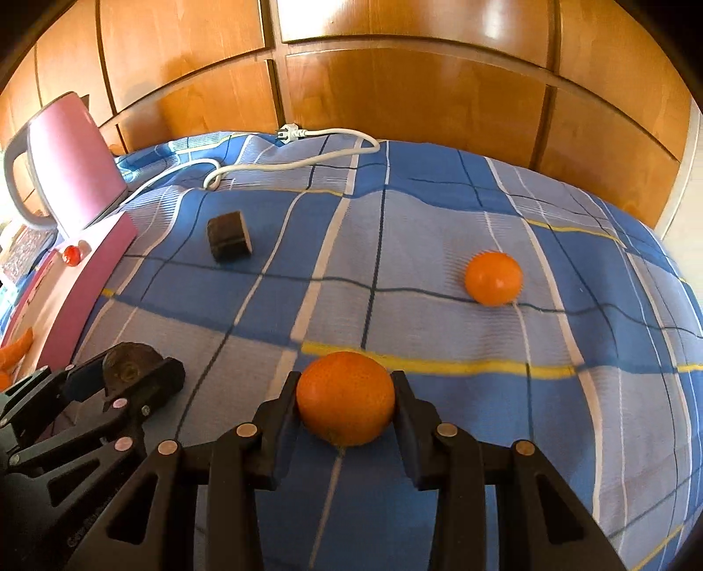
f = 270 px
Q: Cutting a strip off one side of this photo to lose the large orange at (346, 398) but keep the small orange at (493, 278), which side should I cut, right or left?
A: left
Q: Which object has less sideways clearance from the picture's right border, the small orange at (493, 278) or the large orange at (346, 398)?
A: the small orange
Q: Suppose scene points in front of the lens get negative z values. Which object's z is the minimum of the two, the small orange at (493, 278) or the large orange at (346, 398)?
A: the small orange
